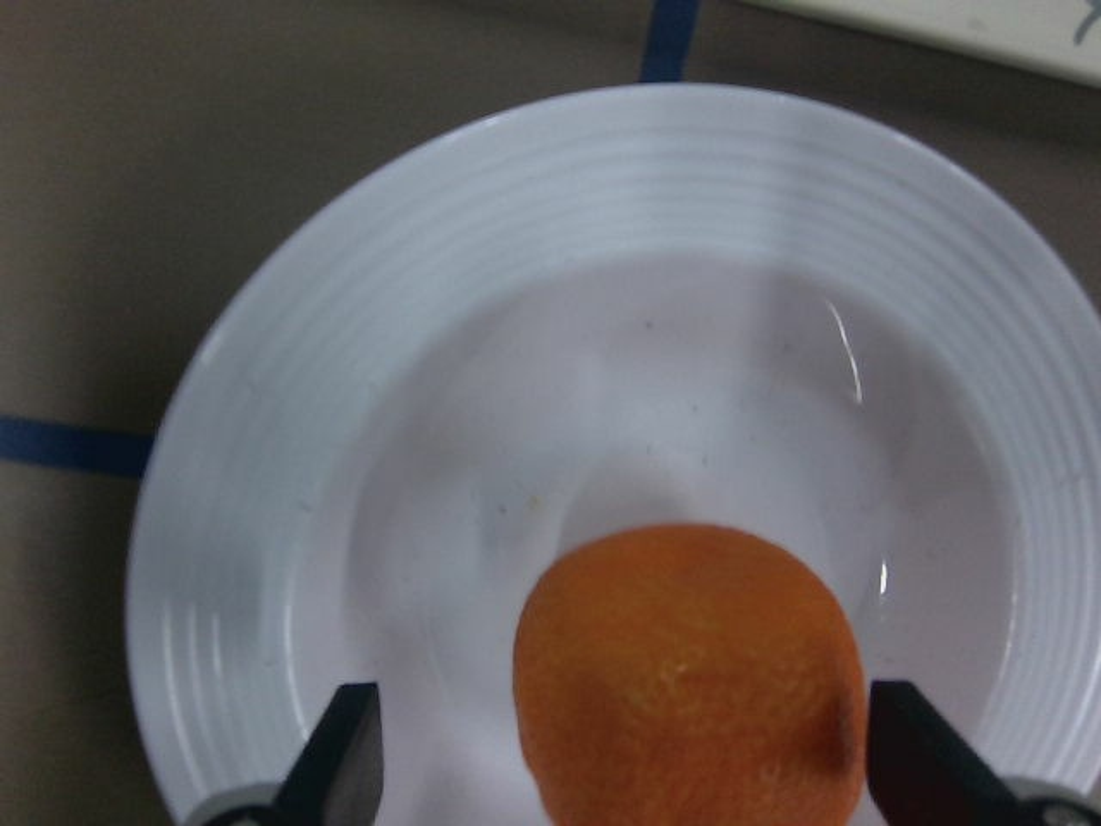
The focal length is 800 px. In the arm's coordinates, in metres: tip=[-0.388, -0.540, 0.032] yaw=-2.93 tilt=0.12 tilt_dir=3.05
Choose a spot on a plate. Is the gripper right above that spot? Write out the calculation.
Plate: pixel (613, 308)
Going straight down, the gripper lands at: (617, 702)
Gap right in the image ≈ 0.003 m
Gap up in the image ≈ 0.078 m
Image right, in the arm's axes = (cos(yaw), sin(yaw)) = (cos(-2.93), sin(-2.93)) = (-0.978, -0.210)
Image up, in the arm's axes = (-sin(yaw), cos(yaw)) = (0.210, -0.978)
Move = gap right * image right + gap up * image up = 0.003 * (-0.978, -0.210) + 0.078 * (0.210, -0.978) = (0.013, -0.077) m
Goal = tip + move = (-0.388, -0.540) + (0.013, -0.077) = (-0.375, -0.617) m
Distance to move = sqrt(0.013^2 + (-0.077)^2) = 0.078 m
Lined up (within 0.02 m)? 0.078 >= 0.02, so no
